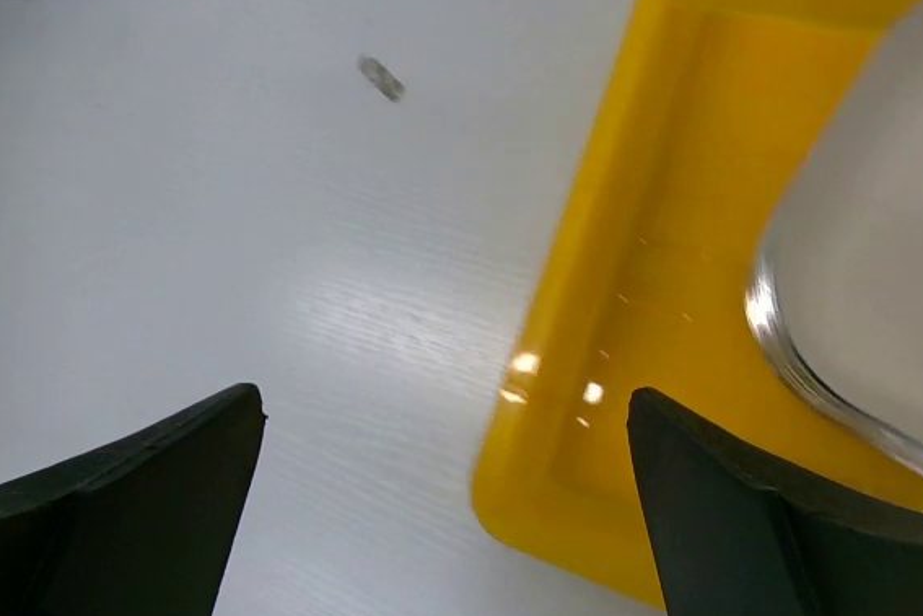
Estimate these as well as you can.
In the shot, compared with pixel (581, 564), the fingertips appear higher.
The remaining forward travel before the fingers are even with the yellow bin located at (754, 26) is 18.7 centimetres.
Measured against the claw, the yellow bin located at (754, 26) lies right.
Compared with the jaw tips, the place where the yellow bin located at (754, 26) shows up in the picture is higher.
